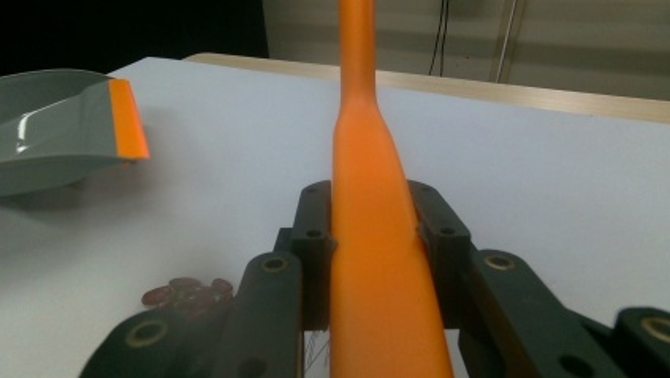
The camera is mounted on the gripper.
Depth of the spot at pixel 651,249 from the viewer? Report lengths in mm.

183 mm

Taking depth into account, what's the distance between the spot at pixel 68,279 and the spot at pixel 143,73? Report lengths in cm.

37.6 cm

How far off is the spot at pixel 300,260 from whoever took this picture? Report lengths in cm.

7.8 cm

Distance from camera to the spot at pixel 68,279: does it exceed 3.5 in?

Yes

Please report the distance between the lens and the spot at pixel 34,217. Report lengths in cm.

24.5 cm

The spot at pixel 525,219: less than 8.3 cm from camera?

No

